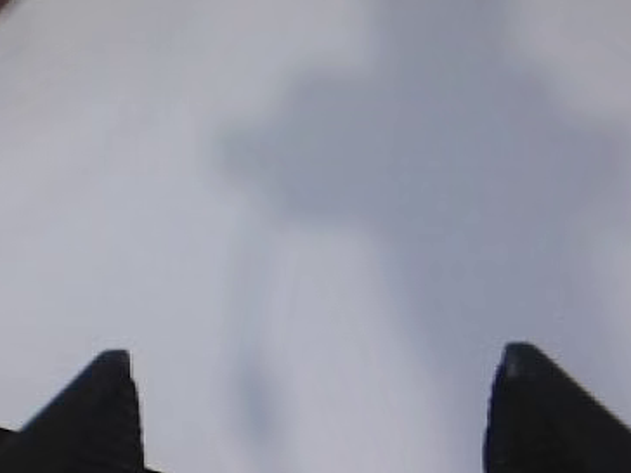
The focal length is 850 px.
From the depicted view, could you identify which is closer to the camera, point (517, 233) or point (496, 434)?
point (496, 434)

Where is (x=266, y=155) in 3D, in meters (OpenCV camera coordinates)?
(-0.021, -0.035, 0.365)

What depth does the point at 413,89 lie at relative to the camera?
363 millimetres

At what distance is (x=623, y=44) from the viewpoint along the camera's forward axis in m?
0.36

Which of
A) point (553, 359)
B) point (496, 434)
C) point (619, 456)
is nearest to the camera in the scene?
point (619, 456)

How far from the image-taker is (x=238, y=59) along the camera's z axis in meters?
0.37

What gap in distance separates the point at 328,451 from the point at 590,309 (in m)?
0.12

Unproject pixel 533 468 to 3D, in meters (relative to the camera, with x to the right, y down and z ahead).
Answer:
(0.025, 0.027, 0.101)

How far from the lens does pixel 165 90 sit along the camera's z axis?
0.37m

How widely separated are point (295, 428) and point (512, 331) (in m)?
0.10

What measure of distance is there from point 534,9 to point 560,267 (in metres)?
0.11

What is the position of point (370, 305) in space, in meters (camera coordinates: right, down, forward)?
(0.023, 0.029, 0.358)

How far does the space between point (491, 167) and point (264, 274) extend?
4.19 inches

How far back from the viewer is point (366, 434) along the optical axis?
0.36 m

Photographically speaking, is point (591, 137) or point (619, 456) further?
point (591, 137)

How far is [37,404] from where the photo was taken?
14.34 inches

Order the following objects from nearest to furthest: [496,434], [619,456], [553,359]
[619,456], [496,434], [553,359]

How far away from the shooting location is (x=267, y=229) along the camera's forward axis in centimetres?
36.3

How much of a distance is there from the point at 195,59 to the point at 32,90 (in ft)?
0.24

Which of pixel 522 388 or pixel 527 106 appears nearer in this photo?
pixel 522 388

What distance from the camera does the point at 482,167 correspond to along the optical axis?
35.9cm

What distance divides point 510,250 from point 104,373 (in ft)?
0.88

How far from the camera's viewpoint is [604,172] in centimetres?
35.6
